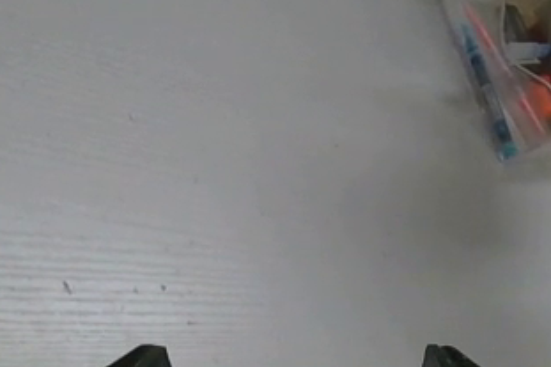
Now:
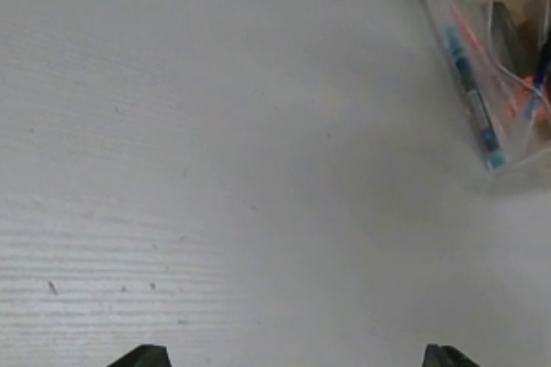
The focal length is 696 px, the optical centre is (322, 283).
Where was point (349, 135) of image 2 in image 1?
[361, 138]
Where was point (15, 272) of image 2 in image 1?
[31, 270]
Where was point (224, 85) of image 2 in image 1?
[237, 89]
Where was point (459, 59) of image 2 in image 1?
[474, 56]
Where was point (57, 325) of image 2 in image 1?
[71, 322]
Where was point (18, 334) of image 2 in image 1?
[33, 330]
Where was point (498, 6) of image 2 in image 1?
[511, 8]
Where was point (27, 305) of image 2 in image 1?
[42, 303]
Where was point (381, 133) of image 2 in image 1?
[393, 136]
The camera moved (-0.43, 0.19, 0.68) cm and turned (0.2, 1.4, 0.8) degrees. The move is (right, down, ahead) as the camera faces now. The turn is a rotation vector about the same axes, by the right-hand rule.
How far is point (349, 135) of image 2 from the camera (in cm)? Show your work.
Same point in image 1: (361, 138)
Lens distortion: small
With the camera's turn undone = (361, 138) rotated by (-0.2, -1.4, -0.8) degrees = (342, 140)
Parallax in x = 342 − 349 = -7 px, too small to triangulate
Depth by eye ≈ 42.3 cm
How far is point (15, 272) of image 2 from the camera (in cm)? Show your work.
Same point in image 1: (31, 270)
Lens distortion: small
With the camera's turn undone = (31, 270) rotated by (-0.2, -1.4, -0.8) degrees = (11, 277)
Parallax in y = 277 − 272 = 5 px, too small to triangulate
Depth by eye ≈ 26.6 cm
